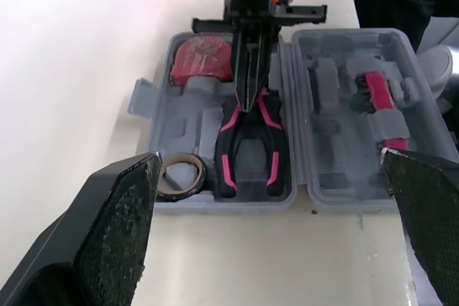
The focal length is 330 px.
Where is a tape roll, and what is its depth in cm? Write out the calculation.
Pixel: (172, 195)
Edge pixels: (180, 199), (185, 153)
Apparent size = sqrt((185 - 180)^2 + (199 - 153)^2) = 46 px
Physical size: about 3.6 cm
Depth = focal length * physical size / apparent size = 330 * 3.6 / 46 = 25.8 cm
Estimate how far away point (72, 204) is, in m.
0.07
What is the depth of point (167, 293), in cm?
21.5
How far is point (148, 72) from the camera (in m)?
0.34
